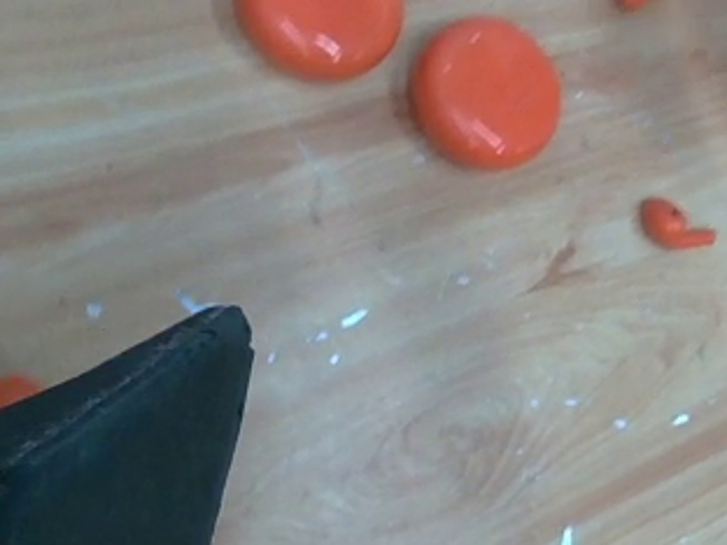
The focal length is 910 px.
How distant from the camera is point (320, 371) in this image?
0.869 feet

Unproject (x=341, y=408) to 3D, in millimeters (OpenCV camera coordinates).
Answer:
(-6, 39, 265)

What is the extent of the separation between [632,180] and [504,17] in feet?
0.240

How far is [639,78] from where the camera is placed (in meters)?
0.322

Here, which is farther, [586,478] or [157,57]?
[586,478]

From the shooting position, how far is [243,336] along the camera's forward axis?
15.7 centimetres

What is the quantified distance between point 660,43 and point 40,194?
221mm

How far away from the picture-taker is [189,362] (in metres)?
0.130

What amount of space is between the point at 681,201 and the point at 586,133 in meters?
0.047

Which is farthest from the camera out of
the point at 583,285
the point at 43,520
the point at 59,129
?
the point at 583,285

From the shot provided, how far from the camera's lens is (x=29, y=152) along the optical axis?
0.244m

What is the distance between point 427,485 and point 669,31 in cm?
19.2

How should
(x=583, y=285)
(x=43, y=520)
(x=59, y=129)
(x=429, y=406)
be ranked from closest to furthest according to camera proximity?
(x=43, y=520), (x=59, y=129), (x=429, y=406), (x=583, y=285)

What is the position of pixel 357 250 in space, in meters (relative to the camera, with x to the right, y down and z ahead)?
(-0.001, -0.007, 0.273)

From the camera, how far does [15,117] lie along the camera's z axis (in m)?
0.244

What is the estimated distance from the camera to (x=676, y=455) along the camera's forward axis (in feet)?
1.006

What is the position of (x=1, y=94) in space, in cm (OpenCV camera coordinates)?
(-9.1, -4.5, 24.4)

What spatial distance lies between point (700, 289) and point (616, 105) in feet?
0.243

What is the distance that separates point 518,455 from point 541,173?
93mm

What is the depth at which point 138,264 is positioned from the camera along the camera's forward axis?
0.822 ft

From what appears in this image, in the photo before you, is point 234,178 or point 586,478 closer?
point 234,178

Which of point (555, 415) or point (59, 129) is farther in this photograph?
point (555, 415)

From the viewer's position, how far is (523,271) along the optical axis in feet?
0.961
